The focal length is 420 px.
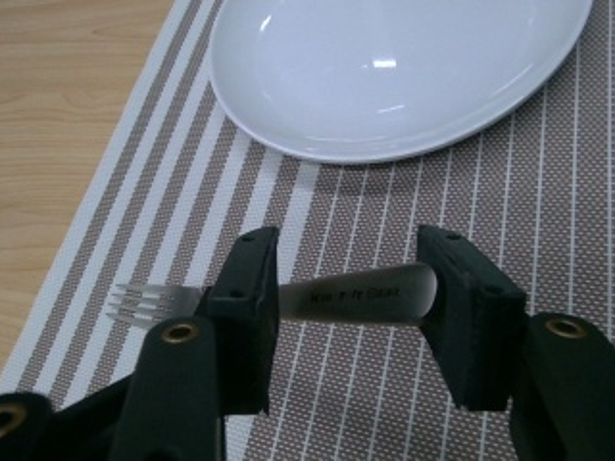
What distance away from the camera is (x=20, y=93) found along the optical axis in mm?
329

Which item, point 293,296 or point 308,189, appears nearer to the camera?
point 293,296

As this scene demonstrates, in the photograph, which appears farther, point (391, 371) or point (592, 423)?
point (391, 371)

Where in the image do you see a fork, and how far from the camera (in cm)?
[291,300], 11.4 cm

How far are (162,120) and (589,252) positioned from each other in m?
0.241

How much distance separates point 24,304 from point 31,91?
0.180 meters

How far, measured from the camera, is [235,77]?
0.788ft

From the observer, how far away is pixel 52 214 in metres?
0.263

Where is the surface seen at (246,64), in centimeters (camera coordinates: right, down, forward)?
(-3.6, -9.8, 24.6)

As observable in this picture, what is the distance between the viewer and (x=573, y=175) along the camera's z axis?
0.174 metres

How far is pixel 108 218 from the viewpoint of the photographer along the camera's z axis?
9.73 inches

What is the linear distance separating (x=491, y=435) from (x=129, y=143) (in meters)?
0.251

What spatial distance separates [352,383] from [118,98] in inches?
9.62

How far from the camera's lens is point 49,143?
0.293m

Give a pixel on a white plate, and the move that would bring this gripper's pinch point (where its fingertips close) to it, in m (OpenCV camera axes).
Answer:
(385,77), offset (0.031, -0.088, 0.109)

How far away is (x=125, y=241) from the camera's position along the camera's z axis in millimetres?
236

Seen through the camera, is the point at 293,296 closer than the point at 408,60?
Yes

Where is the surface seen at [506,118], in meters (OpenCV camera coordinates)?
(0.093, -0.053, 0.194)

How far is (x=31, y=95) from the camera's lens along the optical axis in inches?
12.72
